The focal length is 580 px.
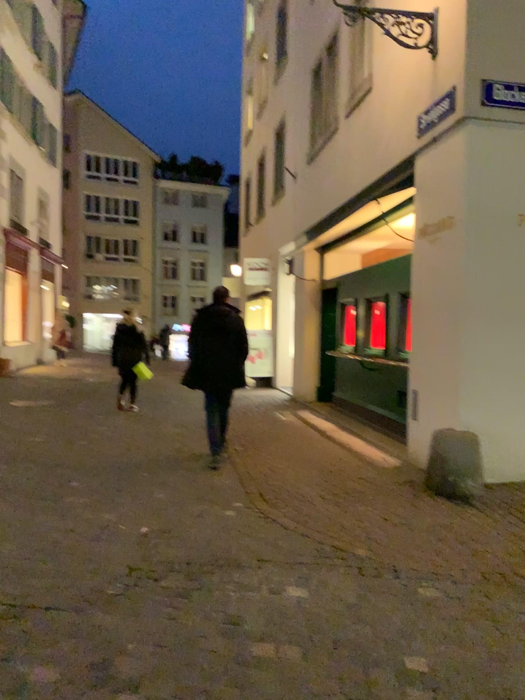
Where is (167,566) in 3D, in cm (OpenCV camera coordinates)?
(-50, 117, 305)

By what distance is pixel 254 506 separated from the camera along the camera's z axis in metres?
4.16

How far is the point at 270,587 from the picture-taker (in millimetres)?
2848

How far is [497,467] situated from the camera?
471cm

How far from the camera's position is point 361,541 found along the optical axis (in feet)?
11.5

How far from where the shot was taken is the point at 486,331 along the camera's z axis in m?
4.77

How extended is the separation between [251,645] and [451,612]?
3.22 feet

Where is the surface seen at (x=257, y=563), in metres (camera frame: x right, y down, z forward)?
(-0.02, 1.19, 3.14)

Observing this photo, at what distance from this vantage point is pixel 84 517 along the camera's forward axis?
374cm

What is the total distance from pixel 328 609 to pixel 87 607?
3.54 feet

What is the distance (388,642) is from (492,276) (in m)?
3.26

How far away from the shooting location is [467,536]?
12.0 ft

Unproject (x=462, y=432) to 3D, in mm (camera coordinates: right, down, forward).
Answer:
(1671, 747, 4844)

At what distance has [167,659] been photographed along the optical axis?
2.22 metres

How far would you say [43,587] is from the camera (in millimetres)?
2744
